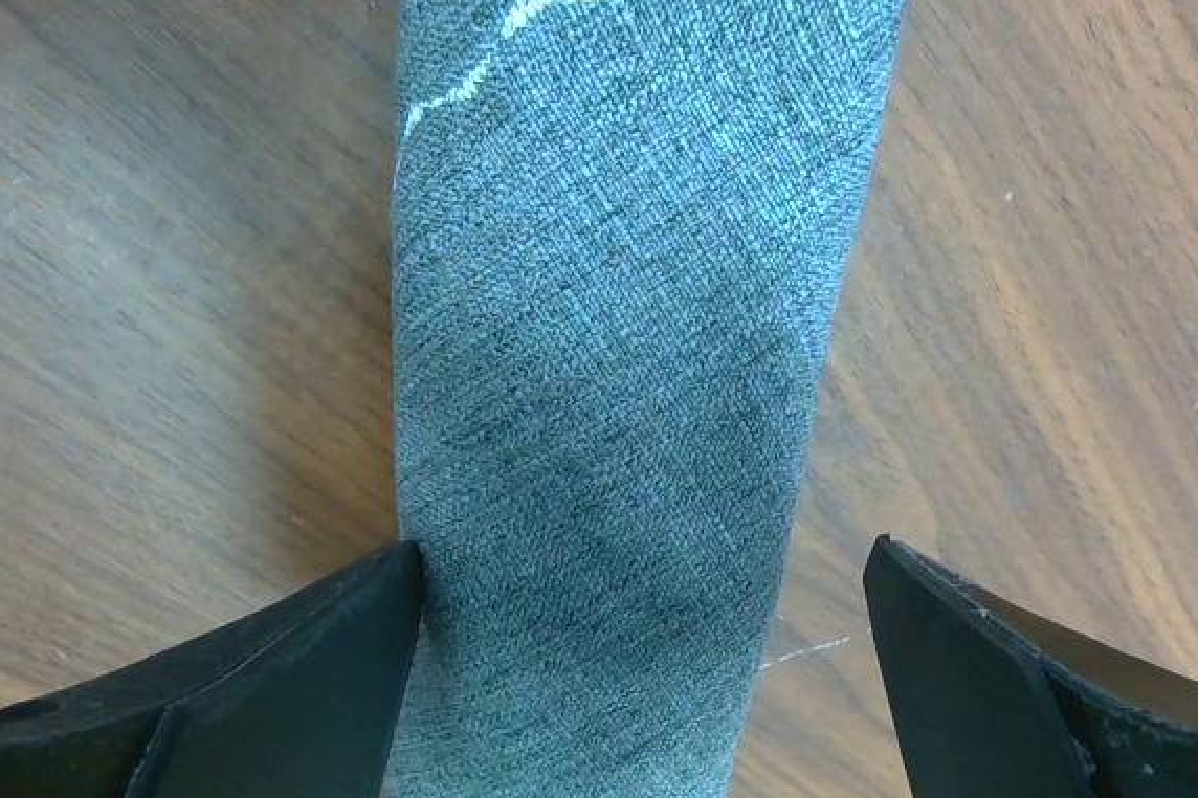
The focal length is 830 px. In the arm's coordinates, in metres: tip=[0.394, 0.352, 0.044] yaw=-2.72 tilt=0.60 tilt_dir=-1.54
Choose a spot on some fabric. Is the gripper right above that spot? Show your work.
Fabric: at (639, 126)
Where the gripper would land: (641, 558)
Gap right in the picture: about -0.004 m
Gap up in the picture: about 0.072 m
Picture right, in the arm's axes = (cos(yaw), sin(yaw)) = (cos(-2.72), sin(-2.72)) = (-0.912, -0.409)
Picture up, in the arm's axes = (-sin(yaw), cos(yaw)) = (0.409, -0.912)
Move = gap right * picture right + gap up * picture up = -0.004 * (-0.912, -0.409) + 0.072 * (0.409, -0.912) = (0.033, -0.064) m
Goal = tip + move = (0.394, 0.352) + (0.033, -0.064) = (0.427, 0.288) m
Length of the move = sqrt(0.033^2 + (-0.064)^2) = 0.072 m
Lined up (within 0.02 m)? 0.072 >= 0.02, so no
